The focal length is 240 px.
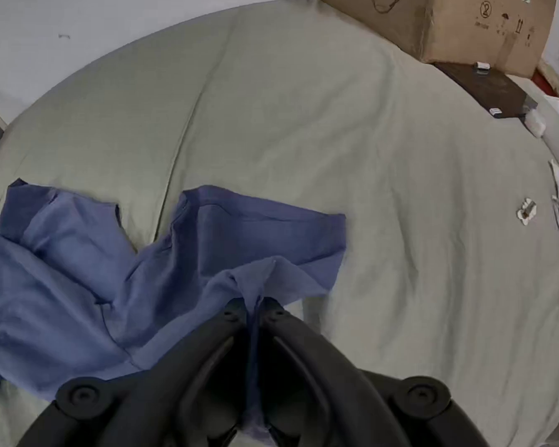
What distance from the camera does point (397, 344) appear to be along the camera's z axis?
14.3 cm

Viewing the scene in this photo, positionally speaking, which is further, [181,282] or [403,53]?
[403,53]

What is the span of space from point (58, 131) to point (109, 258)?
1.344ft

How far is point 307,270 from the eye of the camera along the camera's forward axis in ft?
0.550

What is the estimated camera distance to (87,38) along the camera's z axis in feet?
1.535

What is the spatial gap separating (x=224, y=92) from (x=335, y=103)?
151mm

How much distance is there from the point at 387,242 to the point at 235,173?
14.8 centimetres

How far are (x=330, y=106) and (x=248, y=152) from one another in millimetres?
117

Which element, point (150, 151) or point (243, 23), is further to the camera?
point (243, 23)

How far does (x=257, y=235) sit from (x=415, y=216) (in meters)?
0.136

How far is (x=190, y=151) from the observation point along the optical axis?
0.778 feet

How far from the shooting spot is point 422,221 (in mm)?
183

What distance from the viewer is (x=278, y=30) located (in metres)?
0.393

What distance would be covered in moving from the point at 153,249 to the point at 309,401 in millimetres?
167

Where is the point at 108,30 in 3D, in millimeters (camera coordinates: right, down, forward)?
(-586, -678, 485)

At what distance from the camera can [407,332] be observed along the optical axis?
14.6cm

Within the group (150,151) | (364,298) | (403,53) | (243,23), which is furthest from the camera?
(243,23)

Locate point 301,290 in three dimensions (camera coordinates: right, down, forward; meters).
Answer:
(0.016, 0.046, 0.161)

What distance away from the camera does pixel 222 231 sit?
18.3 cm

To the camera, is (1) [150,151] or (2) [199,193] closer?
(2) [199,193]

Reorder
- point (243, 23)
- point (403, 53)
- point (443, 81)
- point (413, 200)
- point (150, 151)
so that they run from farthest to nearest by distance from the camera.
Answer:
1. point (243, 23)
2. point (403, 53)
3. point (443, 81)
4. point (150, 151)
5. point (413, 200)

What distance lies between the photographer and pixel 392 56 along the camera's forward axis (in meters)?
0.317

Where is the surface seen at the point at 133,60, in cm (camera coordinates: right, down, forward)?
(-36.4, -41.6, 42.5)
